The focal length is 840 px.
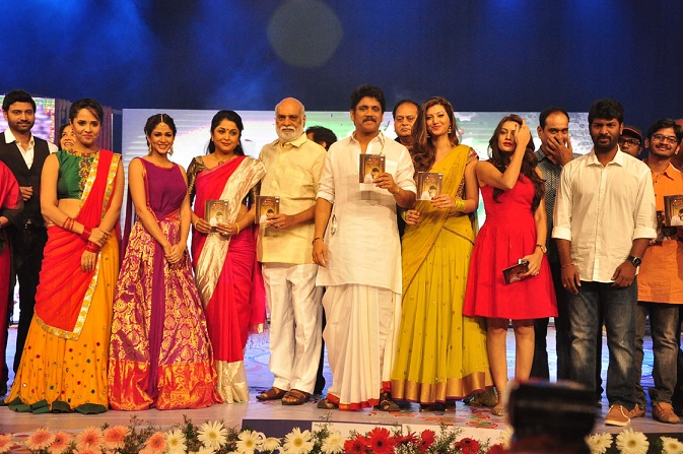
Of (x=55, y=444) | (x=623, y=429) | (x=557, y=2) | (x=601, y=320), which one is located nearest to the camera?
(x=55, y=444)

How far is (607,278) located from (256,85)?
255 inches

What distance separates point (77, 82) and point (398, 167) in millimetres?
6412

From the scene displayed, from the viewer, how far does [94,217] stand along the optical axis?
16.8ft

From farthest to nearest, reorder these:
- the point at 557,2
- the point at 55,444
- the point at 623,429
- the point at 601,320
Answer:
the point at 557,2 → the point at 601,320 → the point at 623,429 → the point at 55,444

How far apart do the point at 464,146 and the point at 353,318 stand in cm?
123

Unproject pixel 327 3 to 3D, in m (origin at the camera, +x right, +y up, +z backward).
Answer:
(-0.17, 2.69, -10.18)

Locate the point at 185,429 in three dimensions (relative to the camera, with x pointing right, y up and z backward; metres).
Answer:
(-0.71, -0.91, -3.82)

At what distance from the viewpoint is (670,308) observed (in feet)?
16.1

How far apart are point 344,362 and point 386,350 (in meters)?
0.26

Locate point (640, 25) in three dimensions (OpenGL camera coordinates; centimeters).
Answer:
(354, 238, -998)

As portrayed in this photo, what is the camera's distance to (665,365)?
4838mm

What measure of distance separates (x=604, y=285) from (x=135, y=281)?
109 inches

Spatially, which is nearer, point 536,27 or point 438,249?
point 438,249

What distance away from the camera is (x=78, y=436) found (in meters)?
3.53

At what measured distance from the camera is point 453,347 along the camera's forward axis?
4976 millimetres

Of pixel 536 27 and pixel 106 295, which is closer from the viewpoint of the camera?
pixel 106 295

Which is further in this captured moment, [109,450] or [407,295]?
[407,295]

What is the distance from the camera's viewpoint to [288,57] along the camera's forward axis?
33.6 ft

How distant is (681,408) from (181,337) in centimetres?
303

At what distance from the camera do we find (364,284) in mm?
4992

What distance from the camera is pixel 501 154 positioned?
498cm

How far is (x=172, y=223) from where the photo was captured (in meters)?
5.29
